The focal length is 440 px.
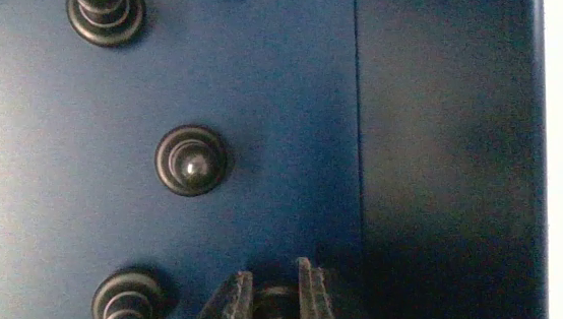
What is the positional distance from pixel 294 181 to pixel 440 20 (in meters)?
0.049

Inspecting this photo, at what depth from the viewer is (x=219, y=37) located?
0.319 ft

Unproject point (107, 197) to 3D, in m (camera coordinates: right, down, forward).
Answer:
(-0.038, 0.008, 0.094)

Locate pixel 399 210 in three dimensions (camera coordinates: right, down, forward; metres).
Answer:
(0.024, 0.010, 0.090)

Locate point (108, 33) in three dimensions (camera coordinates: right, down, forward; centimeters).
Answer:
(-3.6, -2.6, 8.8)

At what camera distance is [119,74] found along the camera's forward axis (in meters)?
0.093

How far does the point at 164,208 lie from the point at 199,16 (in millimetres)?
43

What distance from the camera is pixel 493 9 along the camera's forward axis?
6.0 cm

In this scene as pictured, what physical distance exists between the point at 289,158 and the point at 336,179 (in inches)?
0.51

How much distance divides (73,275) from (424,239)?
7.2cm

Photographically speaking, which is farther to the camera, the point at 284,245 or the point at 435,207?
the point at 284,245

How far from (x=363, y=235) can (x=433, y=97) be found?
43 millimetres

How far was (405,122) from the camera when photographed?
8.6 centimetres

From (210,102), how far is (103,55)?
0.082ft

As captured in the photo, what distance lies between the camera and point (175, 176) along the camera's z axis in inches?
3.51

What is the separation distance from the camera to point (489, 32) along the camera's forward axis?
2.41 inches

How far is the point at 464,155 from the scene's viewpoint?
0.226ft

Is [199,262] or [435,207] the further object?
[199,262]

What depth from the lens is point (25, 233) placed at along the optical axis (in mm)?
90

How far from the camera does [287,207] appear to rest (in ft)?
0.341
